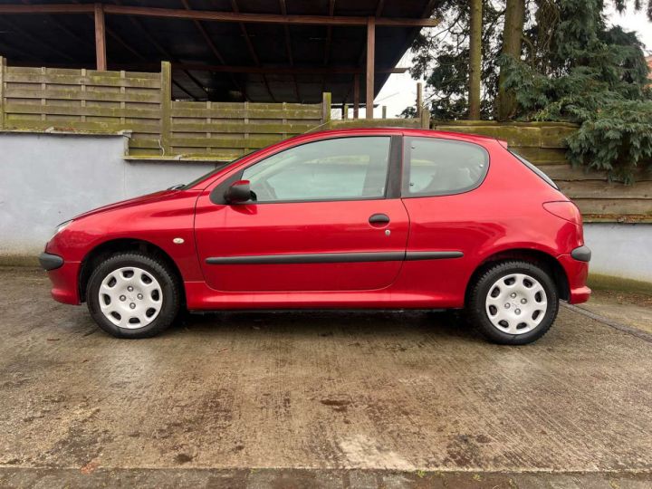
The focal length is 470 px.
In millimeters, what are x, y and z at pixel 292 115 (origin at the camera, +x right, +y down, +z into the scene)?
(-471, -1840, 6676)

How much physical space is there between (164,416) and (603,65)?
27.8 ft

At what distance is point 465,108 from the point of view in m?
10.4

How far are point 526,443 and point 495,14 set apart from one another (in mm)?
10019

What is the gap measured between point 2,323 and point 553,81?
24.9 feet

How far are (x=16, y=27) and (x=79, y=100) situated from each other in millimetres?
5280

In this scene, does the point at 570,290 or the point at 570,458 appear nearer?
the point at 570,458

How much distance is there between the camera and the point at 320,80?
13.6 metres

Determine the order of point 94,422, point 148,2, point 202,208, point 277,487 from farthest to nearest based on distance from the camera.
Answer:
point 148,2 > point 202,208 > point 94,422 > point 277,487

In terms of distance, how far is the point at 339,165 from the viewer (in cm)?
355

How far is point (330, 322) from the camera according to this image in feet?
13.2

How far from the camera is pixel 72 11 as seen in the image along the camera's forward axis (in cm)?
848

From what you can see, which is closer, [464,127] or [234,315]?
[234,315]

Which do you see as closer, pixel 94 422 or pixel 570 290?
pixel 94 422

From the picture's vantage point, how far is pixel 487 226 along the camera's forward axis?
3371mm

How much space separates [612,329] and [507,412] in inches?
89.8

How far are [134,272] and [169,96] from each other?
13.0 feet

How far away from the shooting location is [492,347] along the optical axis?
3455mm

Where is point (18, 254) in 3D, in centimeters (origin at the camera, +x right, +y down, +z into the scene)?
(-423, 13, 645)

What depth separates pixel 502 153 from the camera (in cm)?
355

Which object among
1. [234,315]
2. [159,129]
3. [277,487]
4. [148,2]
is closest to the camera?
[277,487]

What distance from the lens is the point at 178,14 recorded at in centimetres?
855

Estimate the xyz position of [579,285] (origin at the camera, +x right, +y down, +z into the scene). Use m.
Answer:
(1.88, 0.31, 3.47)
